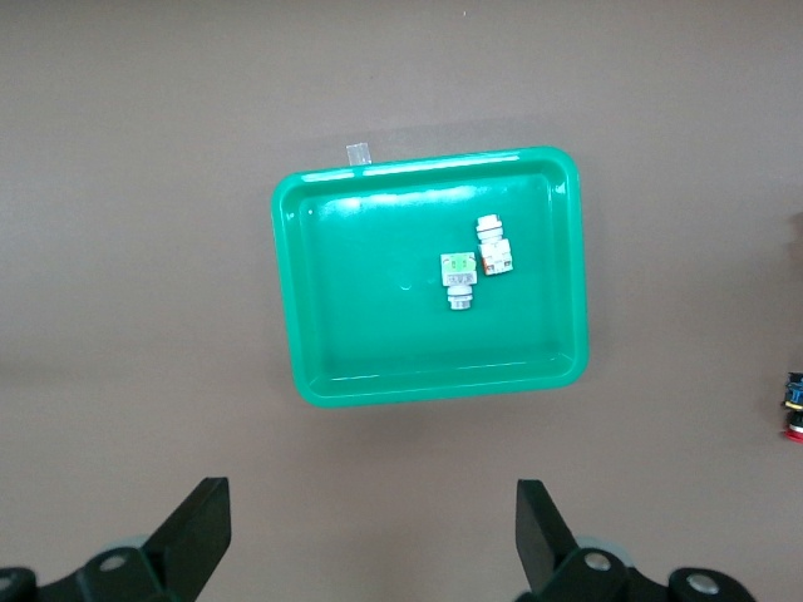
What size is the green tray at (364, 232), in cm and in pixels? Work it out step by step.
True size ≈ 32.9 cm
Edges: (282, 295), (583, 262)
Size in the image = √((583 − 282)² + (295 − 262)²) = 303 px
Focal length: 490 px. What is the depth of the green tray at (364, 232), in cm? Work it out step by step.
Depth = focal length × true size ÷ size in the image = 490 × 32.9 ÷ 303 = 53.2 cm
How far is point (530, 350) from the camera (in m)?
0.568
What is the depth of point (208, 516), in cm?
13.5
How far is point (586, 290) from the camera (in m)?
0.559
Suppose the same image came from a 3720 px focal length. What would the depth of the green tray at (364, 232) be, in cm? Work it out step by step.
Depth = focal length × true size ÷ size in the image = 3720 × 32.9 ÷ 303 = 403.9 cm
